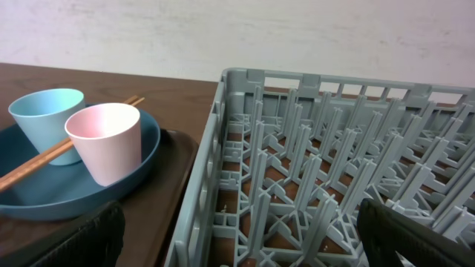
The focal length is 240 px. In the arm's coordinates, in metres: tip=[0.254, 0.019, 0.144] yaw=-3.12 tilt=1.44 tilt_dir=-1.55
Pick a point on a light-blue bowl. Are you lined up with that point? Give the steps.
Light-blue bowl: at (58, 193)
Spot straight below the gripper: below the image
Error right in the image ≈ -0.205 m
Error up in the image ≈ 0.136 m
Image right, in the arm's axes = (cos(yaw), sin(yaw)) = (cos(-3.12), sin(-3.12)) = (-1.000, -0.022)
Image up, in the arm's axes = (-sin(yaw), cos(yaw)) = (0.022, -1.000)
Move = error right · image right + error up · image up = -0.205 · (-1.000, -0.022) + 0.136 · (0.022, -1.000) = (0.208, -0.131) m
Goal = tip + move = (0.254, 0.019) + (0.208, -0.131) = (0.462, -0.112) m
Distance to move = √(0.208² + (-0.131)²) = 0.246 m
Lined up (within 0.02 m)? 0.246 ≥ 0.02, so no
